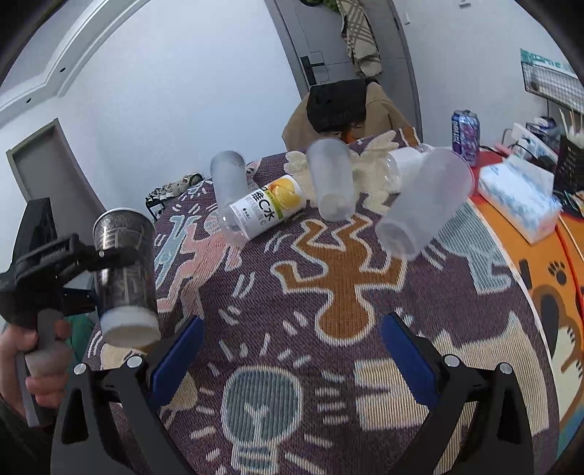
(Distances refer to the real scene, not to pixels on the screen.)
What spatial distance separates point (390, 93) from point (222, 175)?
5.138 ft

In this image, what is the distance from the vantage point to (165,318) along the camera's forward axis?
10.92 inches

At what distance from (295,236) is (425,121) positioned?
1696 mm

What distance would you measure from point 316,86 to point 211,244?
917 mm

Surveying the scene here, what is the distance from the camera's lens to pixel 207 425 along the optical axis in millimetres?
156

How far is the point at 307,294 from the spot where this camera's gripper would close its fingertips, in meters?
0.11

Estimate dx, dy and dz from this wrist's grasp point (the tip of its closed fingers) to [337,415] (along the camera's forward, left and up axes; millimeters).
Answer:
(13, -35, -96)

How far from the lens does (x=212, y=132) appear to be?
62.12 inches

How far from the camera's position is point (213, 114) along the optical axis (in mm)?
1473

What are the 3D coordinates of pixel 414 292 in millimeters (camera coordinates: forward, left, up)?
(201, -124, -43)

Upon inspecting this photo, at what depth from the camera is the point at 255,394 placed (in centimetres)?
17.5

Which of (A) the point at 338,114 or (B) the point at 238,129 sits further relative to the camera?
(B) the point at 238,129

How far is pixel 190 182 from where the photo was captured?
5.583 ft

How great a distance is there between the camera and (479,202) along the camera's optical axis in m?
0.26

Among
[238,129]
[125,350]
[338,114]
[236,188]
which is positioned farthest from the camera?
[238,129]

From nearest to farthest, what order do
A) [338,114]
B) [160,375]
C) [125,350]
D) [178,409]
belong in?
[160,375] → [178,409] → [125,350] → [338,114]

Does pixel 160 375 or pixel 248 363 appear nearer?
pixel 160 375

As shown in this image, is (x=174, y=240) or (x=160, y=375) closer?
(x=160, y=375)

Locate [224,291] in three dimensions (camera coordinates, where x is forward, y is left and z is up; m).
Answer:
(0.286, 0.090, -0.054)

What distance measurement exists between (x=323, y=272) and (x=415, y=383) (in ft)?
0.63

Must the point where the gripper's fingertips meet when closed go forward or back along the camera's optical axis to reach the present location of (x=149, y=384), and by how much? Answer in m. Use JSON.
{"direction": "back", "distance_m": 0.070}

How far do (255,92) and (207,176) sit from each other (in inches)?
33.97

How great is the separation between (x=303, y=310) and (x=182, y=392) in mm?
167

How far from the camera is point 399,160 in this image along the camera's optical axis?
0.29 meters

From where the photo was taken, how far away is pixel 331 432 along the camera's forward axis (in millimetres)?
132

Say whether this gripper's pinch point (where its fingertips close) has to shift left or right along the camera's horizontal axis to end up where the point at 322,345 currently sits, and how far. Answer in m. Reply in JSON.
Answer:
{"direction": "right", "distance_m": 0.027}

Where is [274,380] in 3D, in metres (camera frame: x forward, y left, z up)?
(0.182, 0.017, -0.120)
